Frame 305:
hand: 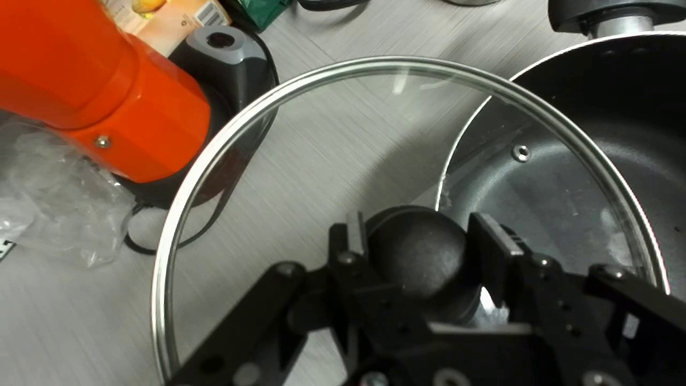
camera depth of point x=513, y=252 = 13.3 cm
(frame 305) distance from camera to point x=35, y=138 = 32.5 cm
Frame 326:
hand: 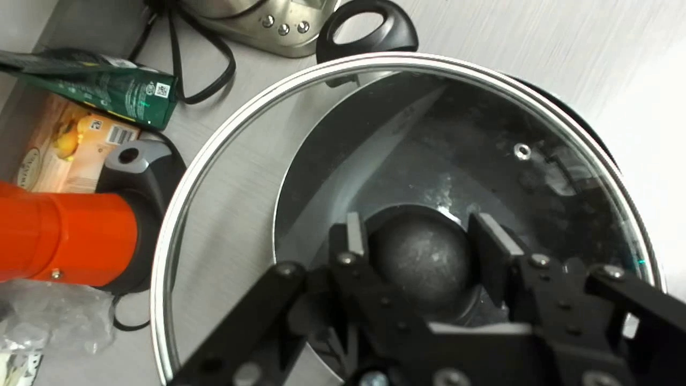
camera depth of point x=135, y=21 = 48.7 cm
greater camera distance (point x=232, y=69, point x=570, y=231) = point x=232, y=69
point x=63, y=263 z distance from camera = 35.1 cm
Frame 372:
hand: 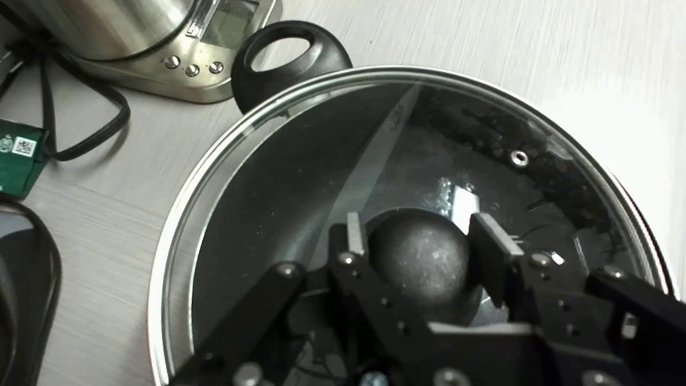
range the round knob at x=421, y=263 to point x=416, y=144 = 9.2 cm
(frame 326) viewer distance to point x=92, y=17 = 44.3 cm
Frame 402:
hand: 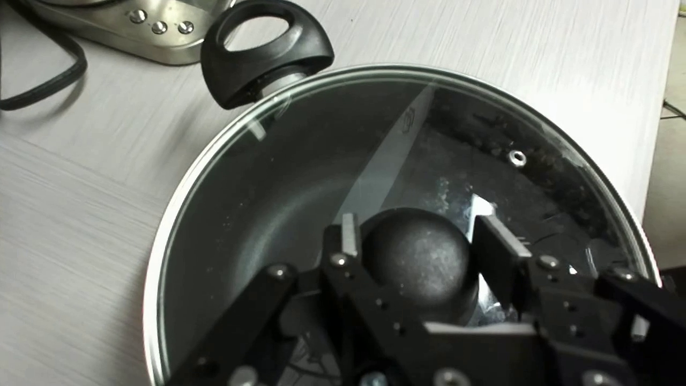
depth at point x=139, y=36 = 36.1 cm
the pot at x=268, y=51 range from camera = 24.1 cm
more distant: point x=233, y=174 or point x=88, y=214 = point x=88, y=214
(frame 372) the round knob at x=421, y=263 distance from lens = 15.3 cm
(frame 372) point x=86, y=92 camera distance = 40.9 cm
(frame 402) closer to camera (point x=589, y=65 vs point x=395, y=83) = point x=395, y=83
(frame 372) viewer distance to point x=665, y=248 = 29.7 cm
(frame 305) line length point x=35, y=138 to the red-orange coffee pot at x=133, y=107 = 14.2 cm
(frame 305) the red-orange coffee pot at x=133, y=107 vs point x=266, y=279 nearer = point x=266, y=279
